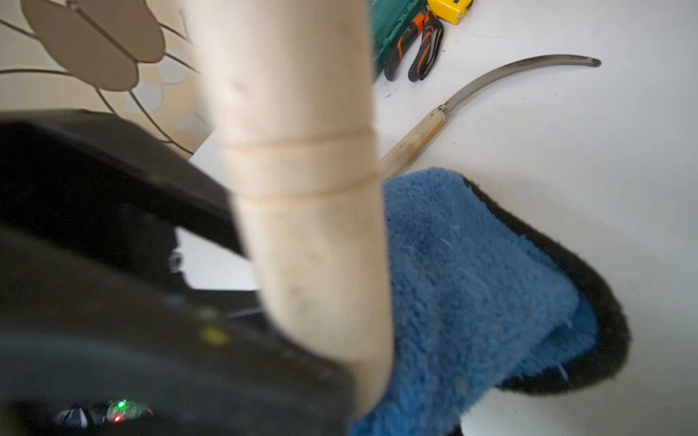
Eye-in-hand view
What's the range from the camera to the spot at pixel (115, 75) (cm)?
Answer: Roughly 41.6cm from the viewpoint.
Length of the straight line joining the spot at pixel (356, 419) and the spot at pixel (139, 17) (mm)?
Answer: It's about 615mm.
